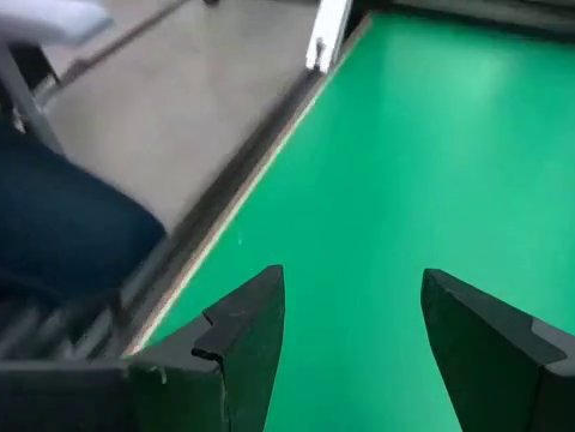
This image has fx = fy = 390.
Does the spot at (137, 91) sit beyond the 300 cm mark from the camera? No
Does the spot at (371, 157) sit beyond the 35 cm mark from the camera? No
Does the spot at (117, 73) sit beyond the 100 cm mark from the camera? Yes
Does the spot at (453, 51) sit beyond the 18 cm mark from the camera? Yes
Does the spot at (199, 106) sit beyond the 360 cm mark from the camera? No
